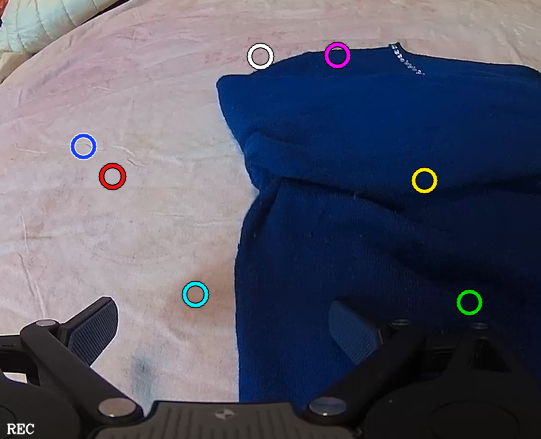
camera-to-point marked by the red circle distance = 251 mm.
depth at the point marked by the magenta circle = 313 mm.
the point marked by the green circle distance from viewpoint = 150 mm.
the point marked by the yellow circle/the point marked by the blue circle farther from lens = The point marked by the blue circle.
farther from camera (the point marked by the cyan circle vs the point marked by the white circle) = The point marked by the white circle.
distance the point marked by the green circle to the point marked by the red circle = 247 mm.
